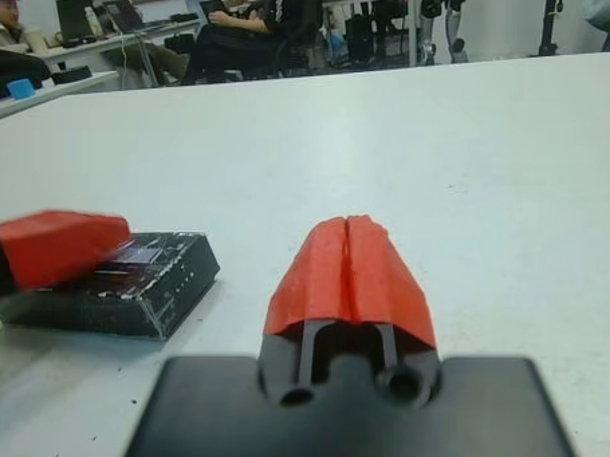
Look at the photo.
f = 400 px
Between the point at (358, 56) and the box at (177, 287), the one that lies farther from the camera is the point at (358, 56).
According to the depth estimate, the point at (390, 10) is 309.2 centimetres from the camera.
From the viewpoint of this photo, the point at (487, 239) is 22.4 centimetres away.
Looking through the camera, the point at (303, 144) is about 42.4 centimetres away.
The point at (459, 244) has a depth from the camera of 22.2 centimetres.
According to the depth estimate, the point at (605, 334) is 15.0 centimetres from the camera.
